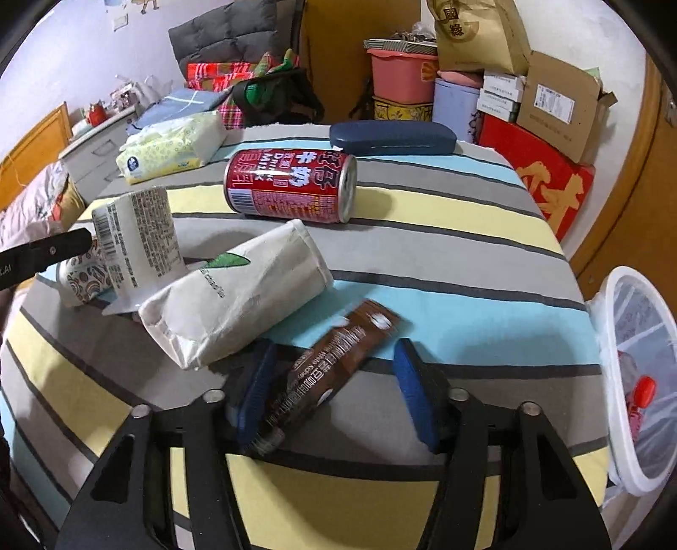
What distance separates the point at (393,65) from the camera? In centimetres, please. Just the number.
63.0
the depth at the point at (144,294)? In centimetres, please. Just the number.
11.0
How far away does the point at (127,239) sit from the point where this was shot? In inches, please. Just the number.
3.9
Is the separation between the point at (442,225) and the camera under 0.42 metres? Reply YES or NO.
YES
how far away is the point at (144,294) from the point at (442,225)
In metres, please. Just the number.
0.197
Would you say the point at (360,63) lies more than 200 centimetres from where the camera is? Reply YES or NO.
NO
